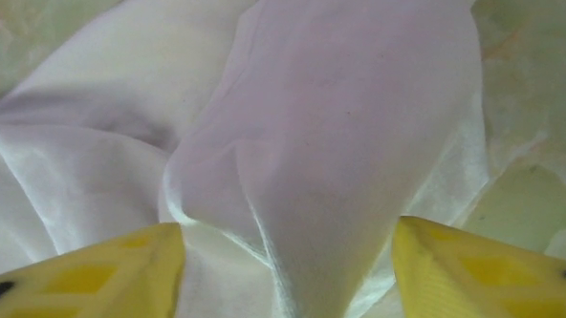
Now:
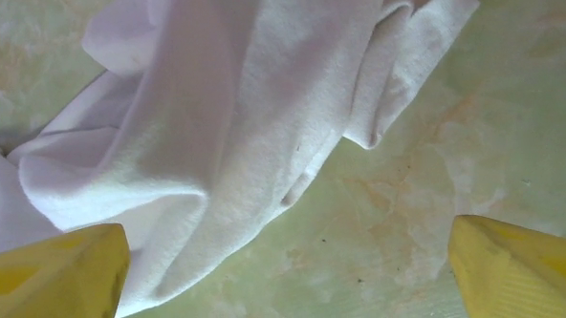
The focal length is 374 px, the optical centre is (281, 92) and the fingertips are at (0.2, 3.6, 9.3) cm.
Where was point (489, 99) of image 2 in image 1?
[538, 36]
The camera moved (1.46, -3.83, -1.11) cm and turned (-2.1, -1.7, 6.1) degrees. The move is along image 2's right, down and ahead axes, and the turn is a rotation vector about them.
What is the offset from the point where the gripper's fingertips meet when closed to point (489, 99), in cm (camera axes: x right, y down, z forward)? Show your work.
Same point in image 1: (538, 36)
Lens distortion: small
Corrected for the turn = (538, 36) rotated by (2.1, 1.7, -6.1) degrees = (548, -8)
Shift in y = -8 − 99 = -107 px
Pixels from centre = -8 − 92 = -100 px
Depth = (focal length × move down − pixels from centre × move ahead) ÷ shift = (374 × (-3.83) − (-100) × (-1.11)) ÷ (-107) = (-1432.42 − 111) ÷ (-107) = -1543.42 ÷ (-107) = 14.4 cm
Right of the camera = (x − centre x) × depth ÷ focal length = (489 − 281) × 14.4 ÷ 374 = 8.0 cm
Down from the camera = (y − centre y) × depth ÷ focal length = (99 − 92) × 14.4 ÷ 374 = 0.3 cm
Offset = (right, down, depth) − fingertips = (8.0, 0.3, 14.4) − (0.2, 3.6, 9.3) = (7.8, -3.3, 5.1) cm
If I closed now, would that point be between the fingertips? no
